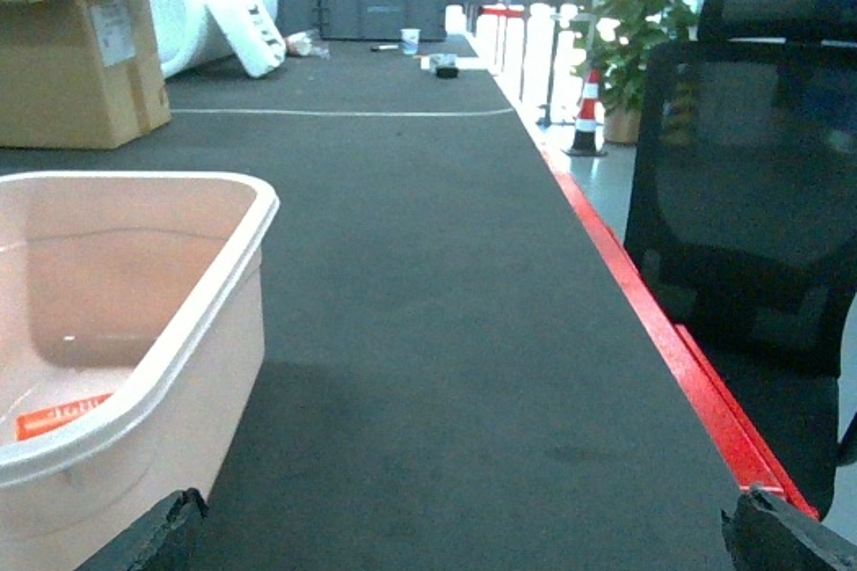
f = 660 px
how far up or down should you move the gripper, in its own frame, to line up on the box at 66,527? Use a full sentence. The up/down offset of the box at 66,527 from the tool axis, in the gripper's frame, is 11 cm down.
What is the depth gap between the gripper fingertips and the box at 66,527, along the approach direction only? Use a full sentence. The gripper's remaining advance to be level with the box at 66,527 is 11 cm.
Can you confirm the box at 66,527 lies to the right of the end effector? no
